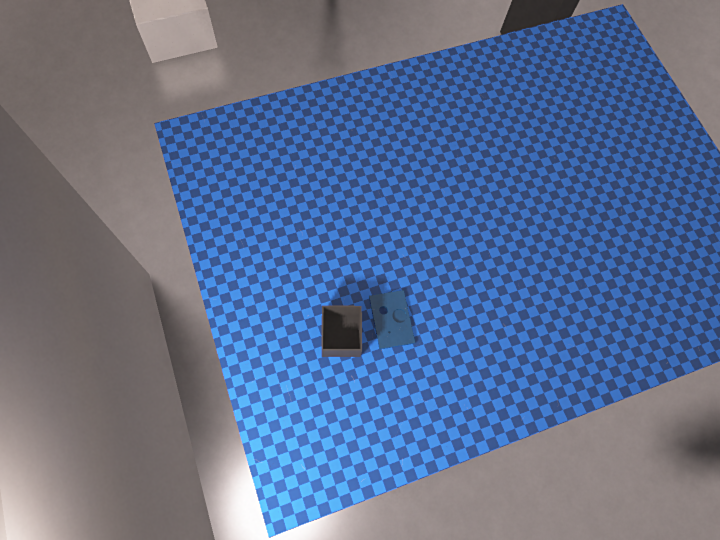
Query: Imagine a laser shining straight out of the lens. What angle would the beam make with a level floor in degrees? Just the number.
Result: 69
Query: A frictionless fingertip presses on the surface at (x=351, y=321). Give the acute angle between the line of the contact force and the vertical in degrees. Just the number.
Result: 0
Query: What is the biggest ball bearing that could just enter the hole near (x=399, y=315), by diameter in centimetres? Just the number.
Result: 3
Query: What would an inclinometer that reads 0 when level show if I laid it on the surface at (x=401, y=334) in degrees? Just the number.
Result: 0
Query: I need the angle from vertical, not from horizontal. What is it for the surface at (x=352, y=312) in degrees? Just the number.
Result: 3
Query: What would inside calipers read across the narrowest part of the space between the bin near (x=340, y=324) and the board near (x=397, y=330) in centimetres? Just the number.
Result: 3
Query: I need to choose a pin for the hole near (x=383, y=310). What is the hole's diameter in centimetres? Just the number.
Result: 2
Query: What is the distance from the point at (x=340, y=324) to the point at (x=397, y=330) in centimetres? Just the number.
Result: 12
